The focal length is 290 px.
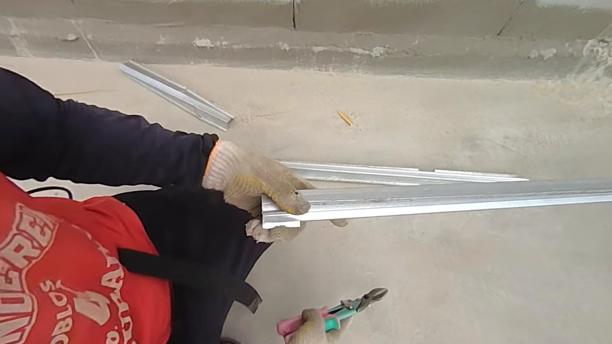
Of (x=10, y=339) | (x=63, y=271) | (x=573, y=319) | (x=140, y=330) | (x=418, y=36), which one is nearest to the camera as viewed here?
(x=10, y=339)

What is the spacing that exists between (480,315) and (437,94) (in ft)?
2.071

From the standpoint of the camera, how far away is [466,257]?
72.6cm

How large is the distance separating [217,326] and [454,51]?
948mm

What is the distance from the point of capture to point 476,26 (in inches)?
32.52

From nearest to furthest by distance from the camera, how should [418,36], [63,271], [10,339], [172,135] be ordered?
[10,339]
[63,271]
[172,135]
[418,36]

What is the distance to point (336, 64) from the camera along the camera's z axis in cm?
92.2

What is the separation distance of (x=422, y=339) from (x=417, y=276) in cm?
13.3

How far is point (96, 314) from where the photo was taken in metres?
0.252

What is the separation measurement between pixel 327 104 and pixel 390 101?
19.9 cm

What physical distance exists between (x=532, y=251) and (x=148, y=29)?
1.213 m

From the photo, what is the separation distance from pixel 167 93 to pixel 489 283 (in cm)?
99.6

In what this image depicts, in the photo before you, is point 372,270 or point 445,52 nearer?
point 372,270

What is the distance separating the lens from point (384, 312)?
67.5 cm

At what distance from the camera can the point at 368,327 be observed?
662 millimetres

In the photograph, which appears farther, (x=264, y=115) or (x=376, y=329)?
(x=264, y=115)

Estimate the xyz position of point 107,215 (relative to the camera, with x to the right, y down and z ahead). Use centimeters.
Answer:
(-29.4, 6.5, 43.0)

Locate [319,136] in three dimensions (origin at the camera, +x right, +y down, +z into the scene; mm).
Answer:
(38, -104, 847)

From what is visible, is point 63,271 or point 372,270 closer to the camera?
point 63,271

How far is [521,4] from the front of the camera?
2.530 ft

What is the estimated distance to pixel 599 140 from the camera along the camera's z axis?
85.5 centimetres

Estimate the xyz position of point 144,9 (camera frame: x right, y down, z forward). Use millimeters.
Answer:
(-447, -448, 802)

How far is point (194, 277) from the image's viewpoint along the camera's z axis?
427mm
